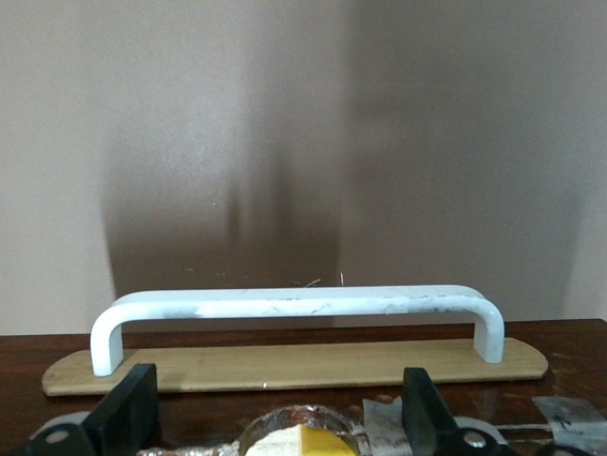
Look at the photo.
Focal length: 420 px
Query: I need to know whether the white U-shaped bar handle is less than 5 cm from the hand's fingertips.
Result: Yep
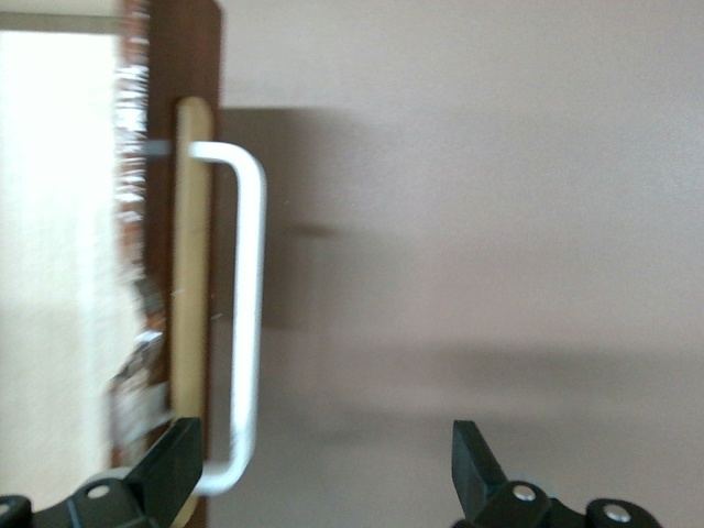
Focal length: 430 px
Query: I need to know whether the white U-shaped bar handle is less than 4.9 cm from the hand's fingertips.
Result: Nope
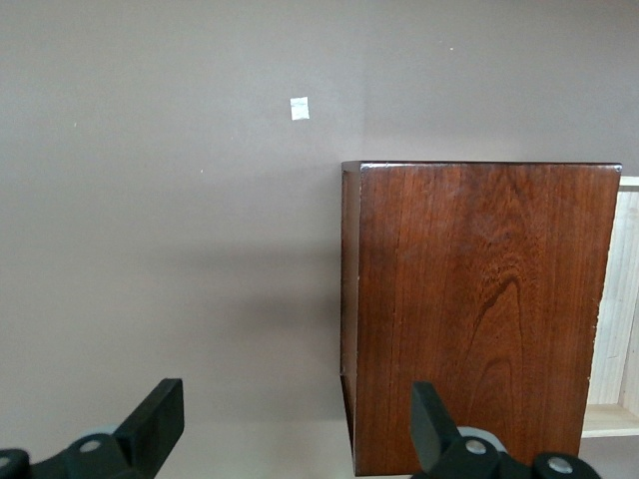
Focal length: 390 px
Query: I need to know whether the block at 473,261 is less than 40 cm from the hand's fingertips.
Result: Yep
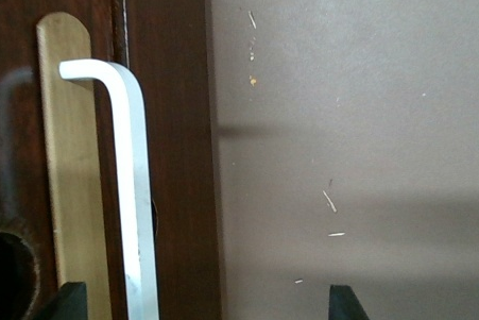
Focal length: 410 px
Query: I need to know whether the white U-shaped bar handle is less than 20 cm from the hand's fingertips.
Result: Yep
